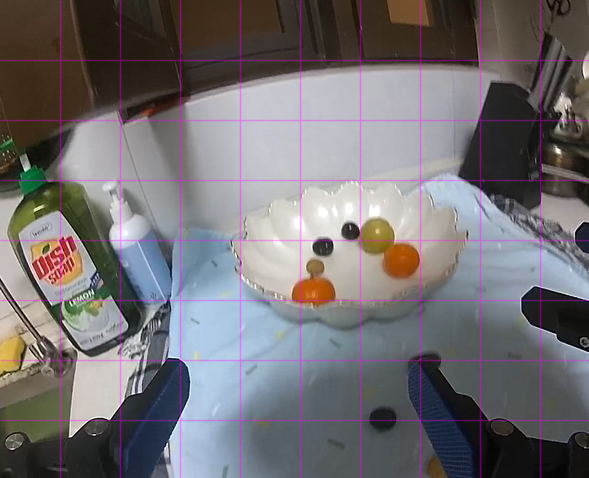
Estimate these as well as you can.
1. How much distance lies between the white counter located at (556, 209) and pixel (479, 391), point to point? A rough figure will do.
about 484 mm
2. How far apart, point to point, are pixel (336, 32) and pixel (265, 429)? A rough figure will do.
about 605 mm
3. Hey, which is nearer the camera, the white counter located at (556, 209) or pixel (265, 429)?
pixel (265, 429)
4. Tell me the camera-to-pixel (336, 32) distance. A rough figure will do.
about 493 mm
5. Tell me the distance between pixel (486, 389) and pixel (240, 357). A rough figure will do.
about 249 mm
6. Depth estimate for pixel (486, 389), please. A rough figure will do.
about 231 mm
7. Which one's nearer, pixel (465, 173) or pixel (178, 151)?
pixel (178, 151)
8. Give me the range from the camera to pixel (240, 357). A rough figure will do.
about 317 mm
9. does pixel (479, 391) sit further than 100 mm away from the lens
yep
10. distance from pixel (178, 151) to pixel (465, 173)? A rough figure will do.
about 538 mm
